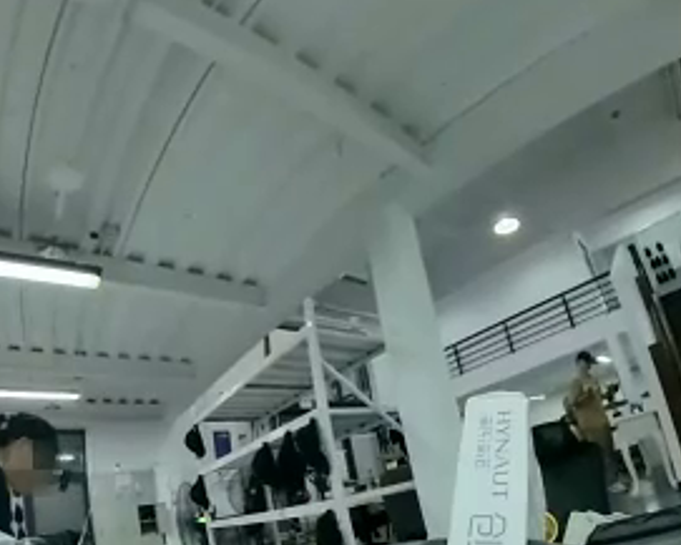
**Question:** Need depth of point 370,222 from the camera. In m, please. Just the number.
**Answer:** 2.59

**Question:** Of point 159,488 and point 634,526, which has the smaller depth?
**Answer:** point 634,526

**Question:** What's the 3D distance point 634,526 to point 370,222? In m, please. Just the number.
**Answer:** 2.30

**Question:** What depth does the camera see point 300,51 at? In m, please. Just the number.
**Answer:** 1.85

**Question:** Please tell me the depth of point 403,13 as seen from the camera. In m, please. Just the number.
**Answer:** 1.68

